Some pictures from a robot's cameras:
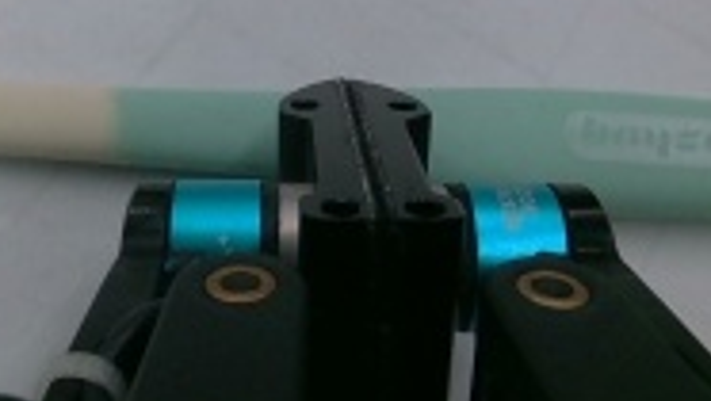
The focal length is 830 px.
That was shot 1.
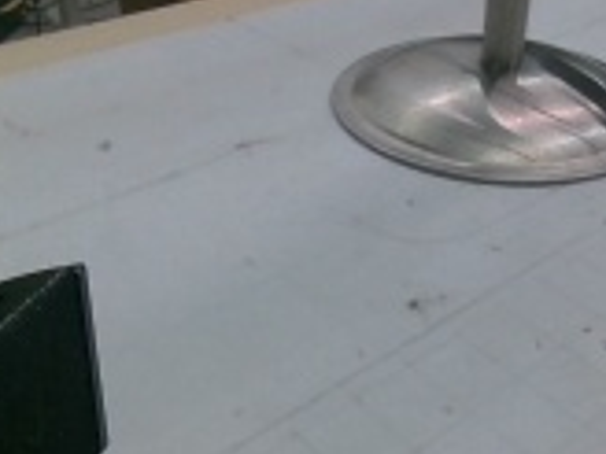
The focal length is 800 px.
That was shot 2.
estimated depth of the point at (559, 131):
33.0 cm
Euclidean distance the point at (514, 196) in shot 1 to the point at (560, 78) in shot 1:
5.3 cm
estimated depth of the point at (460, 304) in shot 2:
24.6 cm
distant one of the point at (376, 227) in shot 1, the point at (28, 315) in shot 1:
the point at (28, 315) in shot 1
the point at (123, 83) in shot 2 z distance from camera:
38.7 cm
